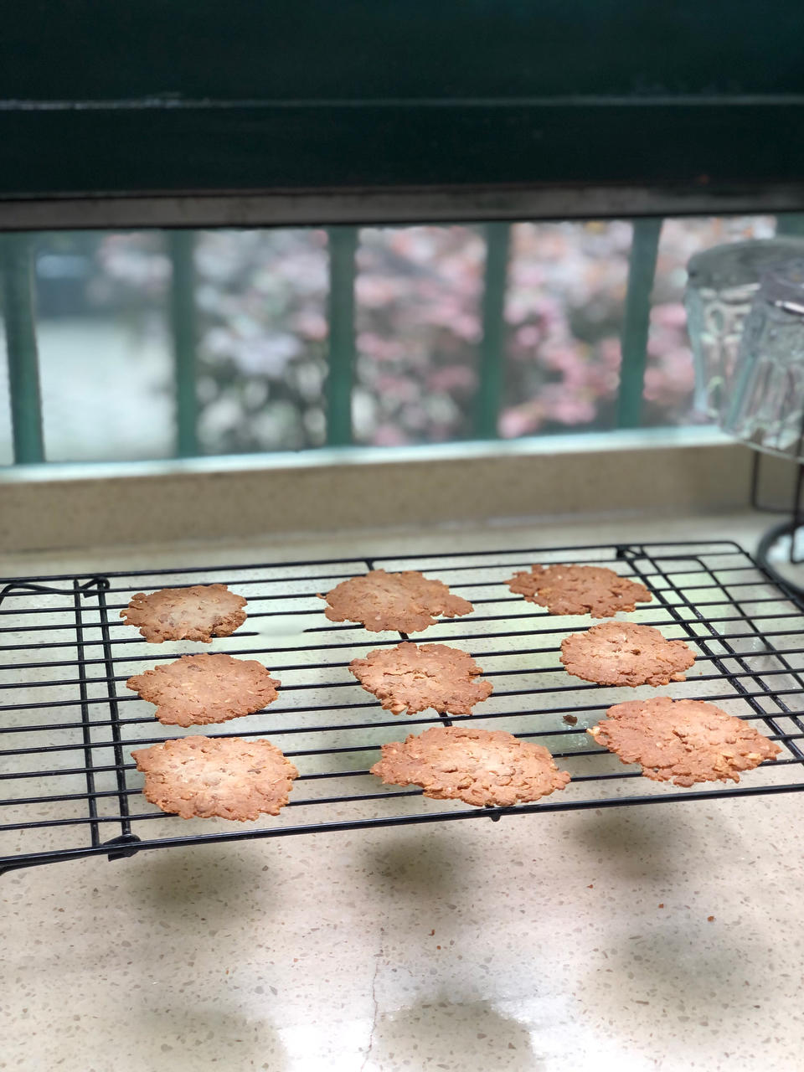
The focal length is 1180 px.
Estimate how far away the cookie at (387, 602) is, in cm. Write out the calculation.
Opposite edges: (318, 596), (471, 605)
Actual span ~ 7.8 cm
Apparent span = sqrt((471 - 318)**2 + (605 - 596)**2) = 153 px
Depth = focal length * actual span / apparent span = 1180 * 7.8 / 153 = 60.2 cm
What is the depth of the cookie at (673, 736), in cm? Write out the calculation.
Opposite edges: (588, 730), (777, 757)
Actual span ~ 7.7 cm
Apparent span = sqrt((777 - 588)**2 + (757 - 730)**2) = 191 px
Depth = focal length * actual span / apparent span = 1180 * 7.7 / 191 = 47.6 cm
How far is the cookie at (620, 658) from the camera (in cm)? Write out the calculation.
Opposite edges: (560, 650), (694, 658)
Actual span ~ 6.2 cm
Apparent span = sqrt((694 - 560)**2 + (658 - 650)**2) = 134 px
Depth = focal length * actual span / apparent span = 1180 * 6.2 / 134 = 54.6 cm
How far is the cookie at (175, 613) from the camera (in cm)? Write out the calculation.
Opposite edges: (120, 614), (246, 614)
Actual span ~ 6.2 cm
Apparent span = 246 - 120 = 126 px
Depth = focal length * actual span / apparent span = 1180 * 6.2 / 126 = 58.1 cm
